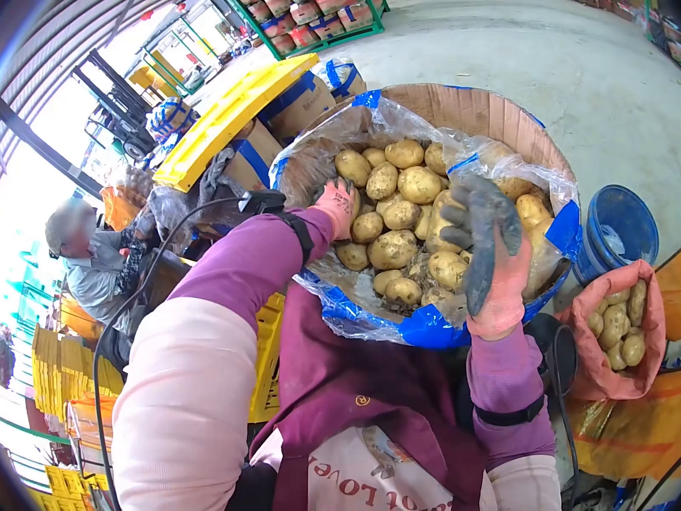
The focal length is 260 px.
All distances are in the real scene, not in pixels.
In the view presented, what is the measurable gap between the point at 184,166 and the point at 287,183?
37.6cm

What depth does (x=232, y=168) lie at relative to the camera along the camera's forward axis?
1.963 feet

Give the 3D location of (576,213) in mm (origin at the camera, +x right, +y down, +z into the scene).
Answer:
(226, -42, 174)

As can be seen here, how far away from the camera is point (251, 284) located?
0.817 ft

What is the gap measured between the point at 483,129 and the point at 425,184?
0.515 feet

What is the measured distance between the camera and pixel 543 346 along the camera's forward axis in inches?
9.38

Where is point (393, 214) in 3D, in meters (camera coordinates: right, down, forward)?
(0.101, -0.078, 0.494)

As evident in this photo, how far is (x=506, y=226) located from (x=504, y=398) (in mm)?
172

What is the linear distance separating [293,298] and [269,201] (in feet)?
0.682

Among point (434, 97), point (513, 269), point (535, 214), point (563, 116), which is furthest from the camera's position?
point (563, 116)

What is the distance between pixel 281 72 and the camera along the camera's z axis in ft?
2.210

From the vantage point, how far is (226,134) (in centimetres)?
56.9

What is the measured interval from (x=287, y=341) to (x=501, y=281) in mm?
392

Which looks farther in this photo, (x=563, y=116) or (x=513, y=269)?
(x=563, y=116)

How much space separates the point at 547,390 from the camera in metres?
0.219

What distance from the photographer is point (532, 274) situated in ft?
0.740

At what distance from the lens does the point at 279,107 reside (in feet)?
2.536

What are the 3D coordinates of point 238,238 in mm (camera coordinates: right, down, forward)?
(-114, -19, 280)

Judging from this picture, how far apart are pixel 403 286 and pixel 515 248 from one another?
265 mm

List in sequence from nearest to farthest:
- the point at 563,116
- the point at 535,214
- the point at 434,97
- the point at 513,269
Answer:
1. the point at 513,269
2. the point at 535,214
3. the point at 434,97
4. the point at 563,116

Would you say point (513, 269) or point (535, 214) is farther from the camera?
point (535, 214)

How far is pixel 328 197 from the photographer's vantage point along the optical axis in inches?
18.75
